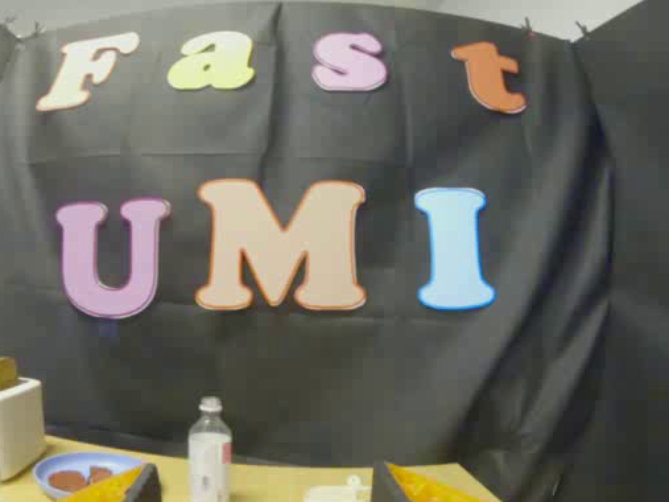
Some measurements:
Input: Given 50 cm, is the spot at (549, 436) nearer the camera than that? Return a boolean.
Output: false
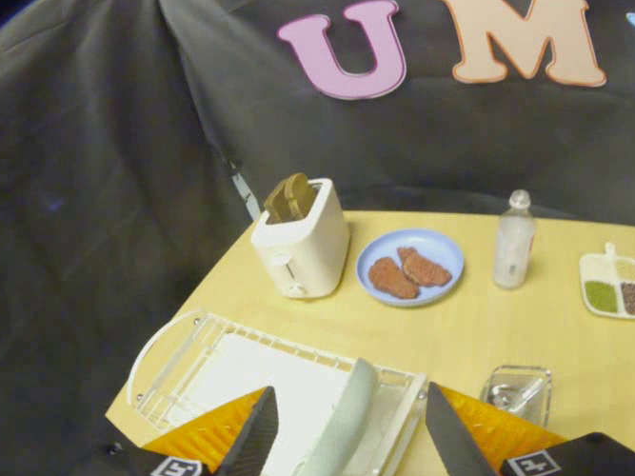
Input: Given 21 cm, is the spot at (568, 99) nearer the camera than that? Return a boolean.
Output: false
